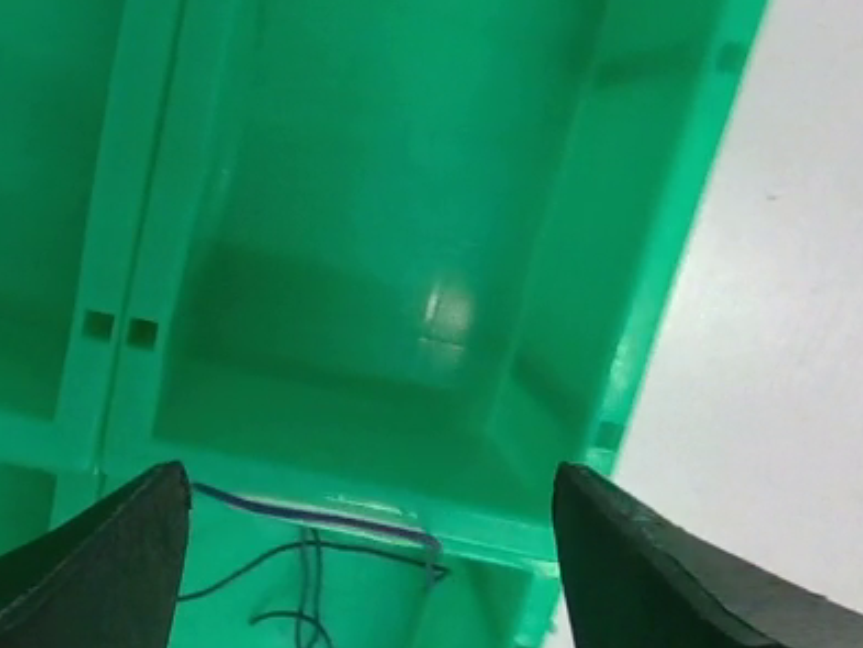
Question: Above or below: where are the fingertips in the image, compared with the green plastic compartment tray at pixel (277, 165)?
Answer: below

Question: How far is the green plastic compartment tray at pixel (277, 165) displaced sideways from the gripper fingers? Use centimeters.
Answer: left 2.9

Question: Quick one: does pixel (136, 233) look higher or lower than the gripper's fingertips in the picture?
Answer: higher

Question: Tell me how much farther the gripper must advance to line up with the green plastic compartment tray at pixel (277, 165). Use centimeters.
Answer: 13.2

